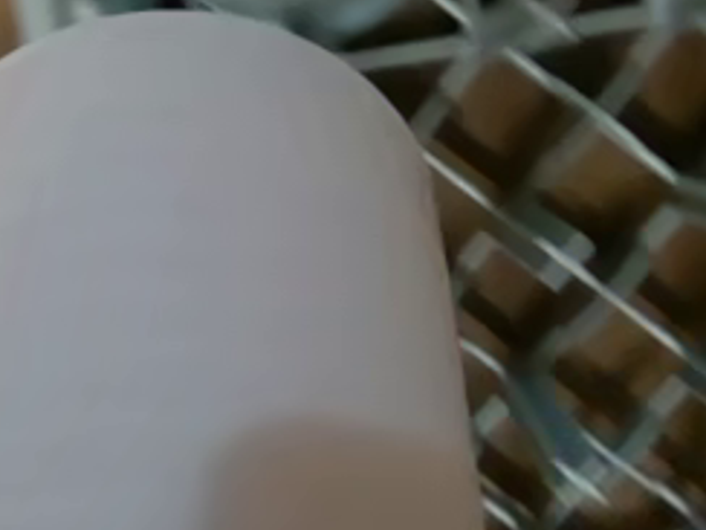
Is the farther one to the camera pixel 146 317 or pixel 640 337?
pixel 640 337

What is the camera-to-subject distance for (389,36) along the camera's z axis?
0.29m

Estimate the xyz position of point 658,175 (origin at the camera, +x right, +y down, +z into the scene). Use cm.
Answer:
(8.8, -2.6, 30.4)

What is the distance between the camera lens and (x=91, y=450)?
0.232ft

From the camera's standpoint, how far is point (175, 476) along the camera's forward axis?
0.230 ft

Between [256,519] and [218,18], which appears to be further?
[218,18]

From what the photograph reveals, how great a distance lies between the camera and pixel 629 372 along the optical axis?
320 millimetres

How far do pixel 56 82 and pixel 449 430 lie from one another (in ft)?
0.17

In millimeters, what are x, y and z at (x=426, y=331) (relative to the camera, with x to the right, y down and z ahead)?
(7, 7, 93)

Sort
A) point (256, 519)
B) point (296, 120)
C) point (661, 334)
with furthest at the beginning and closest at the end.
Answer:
point (661, 334) > point (296, 120) > point (256, 519)

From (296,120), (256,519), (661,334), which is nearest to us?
(256,519)

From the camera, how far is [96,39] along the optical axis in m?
0.10

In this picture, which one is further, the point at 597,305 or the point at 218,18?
the point at 597,305

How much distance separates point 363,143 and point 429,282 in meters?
0.02

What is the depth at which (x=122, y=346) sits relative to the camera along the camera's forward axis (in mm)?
76

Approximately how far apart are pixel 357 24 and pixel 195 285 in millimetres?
221

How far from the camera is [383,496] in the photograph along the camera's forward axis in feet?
0.25

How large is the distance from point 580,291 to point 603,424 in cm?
4.7

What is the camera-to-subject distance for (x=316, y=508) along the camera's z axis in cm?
7.3

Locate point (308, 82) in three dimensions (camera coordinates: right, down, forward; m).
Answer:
(-0.005, -0.019, 0.102)

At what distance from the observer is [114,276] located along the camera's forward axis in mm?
79

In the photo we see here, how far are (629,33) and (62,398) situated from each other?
0.25 metres

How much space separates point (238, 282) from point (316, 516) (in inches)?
0.84
